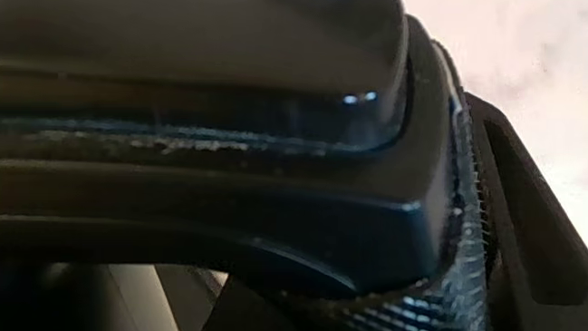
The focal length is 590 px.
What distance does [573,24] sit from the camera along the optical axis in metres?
0.223

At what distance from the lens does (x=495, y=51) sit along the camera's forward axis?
0.868 feet

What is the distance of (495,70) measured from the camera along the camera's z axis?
0.271 meters

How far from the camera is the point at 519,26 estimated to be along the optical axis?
24.5 centimetres
